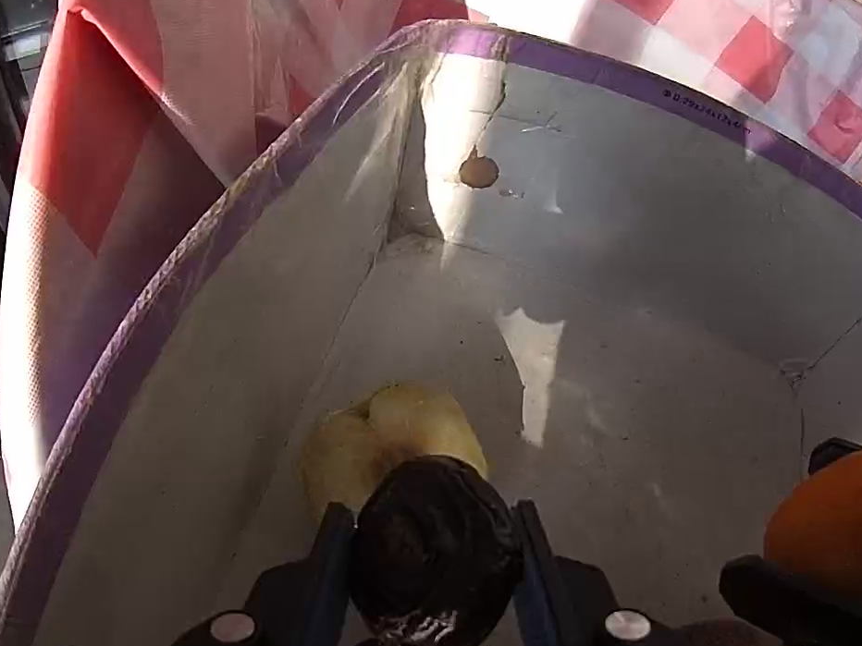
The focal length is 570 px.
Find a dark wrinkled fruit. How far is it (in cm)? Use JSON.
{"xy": [436, 568], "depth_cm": 10.2}
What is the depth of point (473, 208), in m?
0.264
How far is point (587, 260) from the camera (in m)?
0.269
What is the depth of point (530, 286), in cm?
27.5
